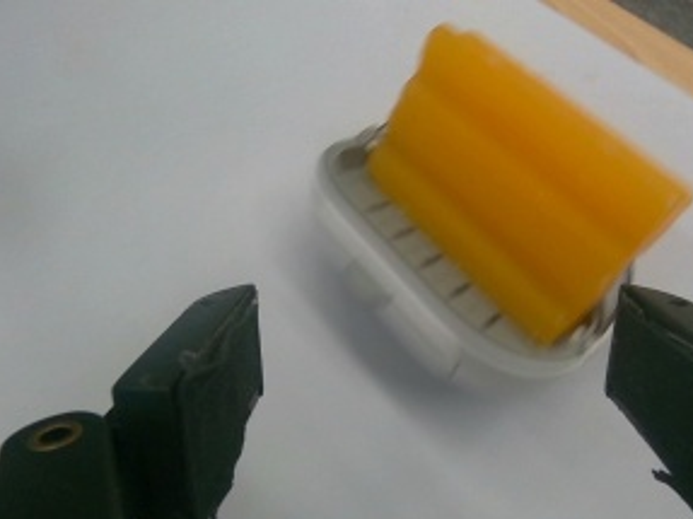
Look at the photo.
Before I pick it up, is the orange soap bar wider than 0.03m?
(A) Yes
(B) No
A

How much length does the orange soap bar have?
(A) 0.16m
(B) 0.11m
B

